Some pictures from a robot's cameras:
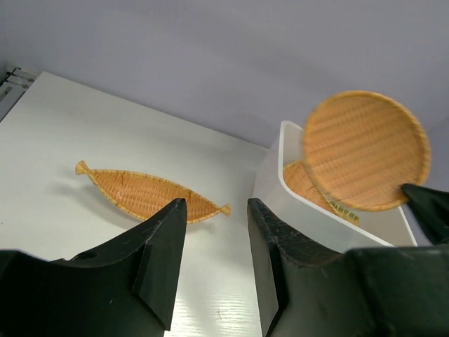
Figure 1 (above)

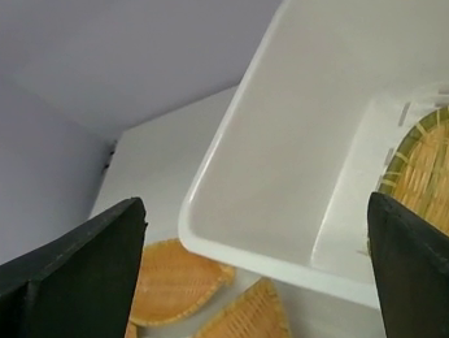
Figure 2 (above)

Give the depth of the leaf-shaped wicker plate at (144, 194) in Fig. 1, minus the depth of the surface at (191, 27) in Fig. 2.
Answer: -202 mm
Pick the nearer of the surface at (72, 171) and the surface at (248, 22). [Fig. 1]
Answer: the surface at (72, 171)
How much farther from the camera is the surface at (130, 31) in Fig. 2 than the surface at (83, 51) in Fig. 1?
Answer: 140 mm
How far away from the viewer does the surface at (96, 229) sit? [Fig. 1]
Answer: ~454 mm
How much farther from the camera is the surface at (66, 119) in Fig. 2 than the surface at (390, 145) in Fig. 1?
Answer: 631 mm
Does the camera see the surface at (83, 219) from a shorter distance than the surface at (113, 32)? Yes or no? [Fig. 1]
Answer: yes
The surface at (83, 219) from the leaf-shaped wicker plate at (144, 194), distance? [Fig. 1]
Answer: ~115 mm
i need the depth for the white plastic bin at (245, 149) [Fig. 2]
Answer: ~453 mm
